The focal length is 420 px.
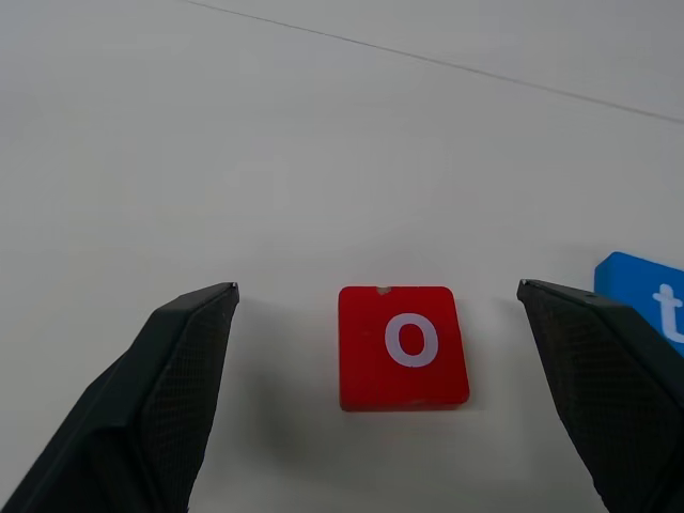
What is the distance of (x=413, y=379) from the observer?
105 mm

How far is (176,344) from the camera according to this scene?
6.7 cm

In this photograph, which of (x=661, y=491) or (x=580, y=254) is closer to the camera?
(x=661, y=491)

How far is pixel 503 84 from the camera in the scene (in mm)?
196

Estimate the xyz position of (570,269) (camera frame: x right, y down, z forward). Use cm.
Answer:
(7.7, 0.4, 13.8)

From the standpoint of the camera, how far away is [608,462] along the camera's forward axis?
2.70 inches

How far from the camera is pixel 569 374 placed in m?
0.081

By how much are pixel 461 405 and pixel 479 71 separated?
162 mm

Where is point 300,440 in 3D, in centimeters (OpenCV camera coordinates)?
(-0.9, 4.7, 10.6)

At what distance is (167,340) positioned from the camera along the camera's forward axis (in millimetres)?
67

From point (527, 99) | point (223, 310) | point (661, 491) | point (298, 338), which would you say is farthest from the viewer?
point (527, 99)

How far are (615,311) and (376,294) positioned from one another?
0.057 meters

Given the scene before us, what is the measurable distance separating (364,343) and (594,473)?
5.5 centimetres

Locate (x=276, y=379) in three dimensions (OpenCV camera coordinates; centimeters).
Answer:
(-1.6, 3.3, 11.3)

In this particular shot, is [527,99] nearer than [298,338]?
No

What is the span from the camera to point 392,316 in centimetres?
11.3

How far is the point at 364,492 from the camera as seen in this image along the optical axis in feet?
0.332

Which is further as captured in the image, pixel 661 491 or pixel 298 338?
pixel 298 338

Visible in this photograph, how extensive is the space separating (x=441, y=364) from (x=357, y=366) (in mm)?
21

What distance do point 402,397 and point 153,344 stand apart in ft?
0.201

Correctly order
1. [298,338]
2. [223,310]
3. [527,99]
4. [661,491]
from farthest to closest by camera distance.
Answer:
[527,99] → [298,338] → [223,310] → [661,491]

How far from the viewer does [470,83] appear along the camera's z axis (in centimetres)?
19.4

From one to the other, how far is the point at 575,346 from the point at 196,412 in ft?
0.231
